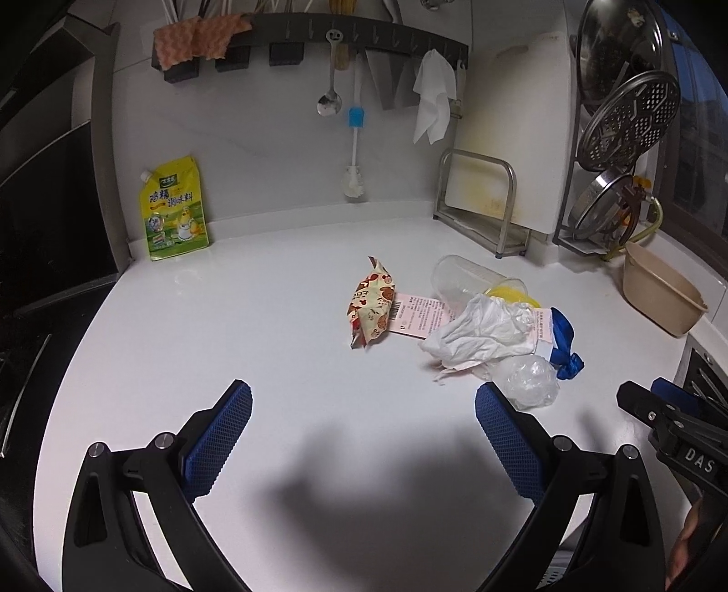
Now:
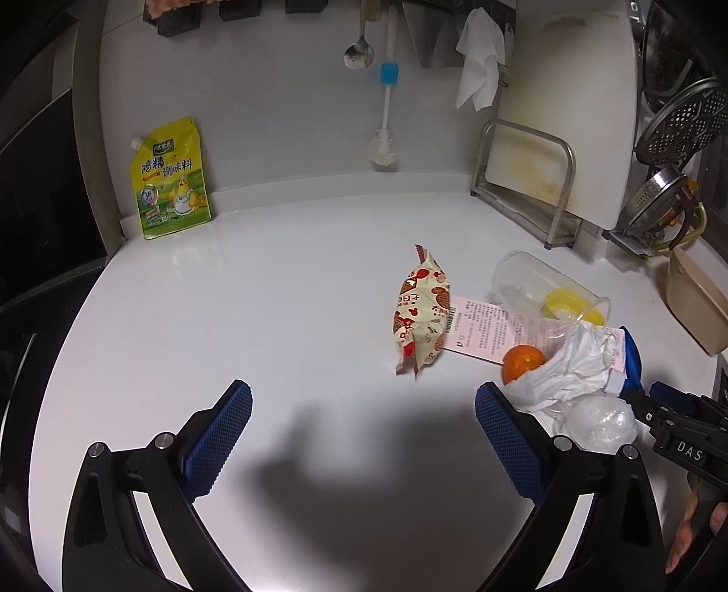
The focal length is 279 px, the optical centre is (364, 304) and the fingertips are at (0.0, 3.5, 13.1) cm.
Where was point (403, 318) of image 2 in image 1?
[354, 306]
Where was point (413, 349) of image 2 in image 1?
[359, 323]
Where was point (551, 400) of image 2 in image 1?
[474, 361]
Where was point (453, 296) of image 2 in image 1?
[400, 294]
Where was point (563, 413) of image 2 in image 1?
[489, 373]
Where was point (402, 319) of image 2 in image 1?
[354, 307]
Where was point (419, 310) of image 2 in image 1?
[367, 301]
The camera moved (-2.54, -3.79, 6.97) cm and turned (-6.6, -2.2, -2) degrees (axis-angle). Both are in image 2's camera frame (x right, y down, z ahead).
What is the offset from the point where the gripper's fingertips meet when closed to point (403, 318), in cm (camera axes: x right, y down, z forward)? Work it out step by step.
Same point in image 1: (354, 306)
Lens distortion: small
Corrected for the turn = (354, 306) rotated by (6.6, 2.2, 2) degrees = (365, 274)
Shift in y = 274 − 318 = -44 px
Pixels from centre = 274 − 304 = -30 px
Depth = (focal length × move down − pixels from centre × move ahead) / shift = (279 × (-3.79) − (-30) × 6.97) / (-44) = (-1057.41 − (-209.1)) / (-44) = -848.31 / (-44) = 19.3 cm
Right of the camera = (x − centre x) × depth / focal length = (403 − 364) × 19.3 / 279 = 2.7 cm
Down from the camera = (y − centre y) × depth / focal length = (318 − 304) × 19.3 / 279 = 1.0 cm
From the fingertips = (right, down, depth) − fingertips = (2.7, 1.0, 19.3) − (0.0, 3.5, 13.1) = (2.7, -2.5, 6.2) cm
Is that point where the fingertips would close? no
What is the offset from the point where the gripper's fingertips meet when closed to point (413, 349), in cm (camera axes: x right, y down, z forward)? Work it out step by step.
Same point in image 1: (359, 323)
Lens distortion: small
Corrected for the turn = (359, 323) rotated by (6.6, 2.2, 2) degrees = (370, 291)
Shift in y = 291 − 349 = -58 px
Pixels from centre = 291 − 304 = -13 px
Depth = (focal length × move down − pixels from centre × move ahead) / shift = (279 × (-3.79) − (-13) × 6.97) / (-58) = (-1057.41 − (-90.61)) / (-58) = -966.8 / (-58) = 16.7 cm
Right of the camera = (x − centre x) × depth / focal length = (413 − 364) × 16.7 / 279 = 2.9 cm
Down from the camera = (y − centre y) × depth / focal length = (349 − 304) × 16.7 / 279 = 2.7 cm
From the fingertips = (right, down, depth) − fingertips = (2.9, 2.7, 16.7) − (0.0, 3.5, 13.1) = (2.9, -0.8, 3.6) cm
Is that point where the fingertips would close? no
